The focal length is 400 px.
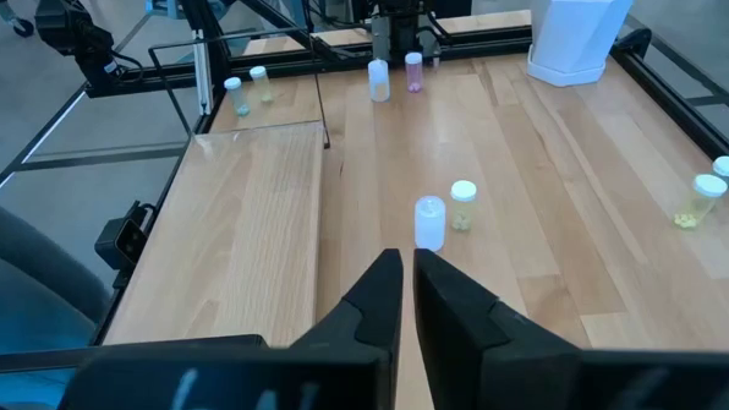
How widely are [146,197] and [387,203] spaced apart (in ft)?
5.793

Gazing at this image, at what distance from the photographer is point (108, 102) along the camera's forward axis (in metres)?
2.613

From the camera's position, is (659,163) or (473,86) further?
(473,86)

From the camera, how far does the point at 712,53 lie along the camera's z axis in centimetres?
253.6

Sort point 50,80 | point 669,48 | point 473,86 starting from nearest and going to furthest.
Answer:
point 473,86 → point 669,48 → point 50,80

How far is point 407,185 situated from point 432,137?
11.0 centimetres

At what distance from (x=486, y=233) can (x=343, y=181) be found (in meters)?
0.204

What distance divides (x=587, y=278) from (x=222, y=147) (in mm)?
486

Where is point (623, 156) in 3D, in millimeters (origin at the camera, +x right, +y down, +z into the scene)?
(350, -66, 528)

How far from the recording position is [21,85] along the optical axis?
9.584 ft

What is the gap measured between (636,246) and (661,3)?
3790mm

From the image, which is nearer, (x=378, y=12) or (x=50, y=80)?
(x=378, y=12)

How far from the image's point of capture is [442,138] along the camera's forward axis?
59.2 centimetres

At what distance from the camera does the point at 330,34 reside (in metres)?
0.881

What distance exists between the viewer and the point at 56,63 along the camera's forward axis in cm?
313.3

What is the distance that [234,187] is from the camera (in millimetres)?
497

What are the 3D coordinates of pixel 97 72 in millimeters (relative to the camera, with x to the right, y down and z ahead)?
(-531, -262, 777)

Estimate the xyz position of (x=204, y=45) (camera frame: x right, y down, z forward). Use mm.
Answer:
(-291, -290, 715)

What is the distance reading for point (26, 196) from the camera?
6.620ft

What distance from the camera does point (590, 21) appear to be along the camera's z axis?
580 millimetres

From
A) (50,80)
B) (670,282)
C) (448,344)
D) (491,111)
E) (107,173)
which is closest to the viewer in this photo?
(448,344)

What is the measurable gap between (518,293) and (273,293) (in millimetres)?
248

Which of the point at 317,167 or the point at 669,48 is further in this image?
the point at 669,48
